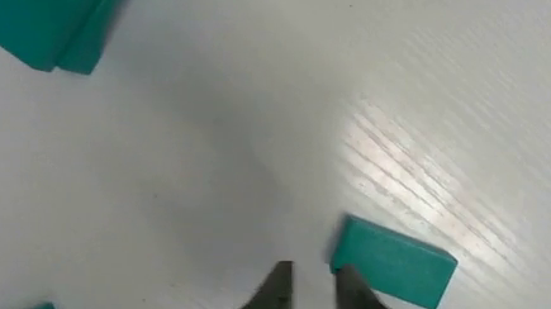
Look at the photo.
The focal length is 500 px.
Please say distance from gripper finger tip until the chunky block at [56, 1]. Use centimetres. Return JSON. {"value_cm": 12.9}
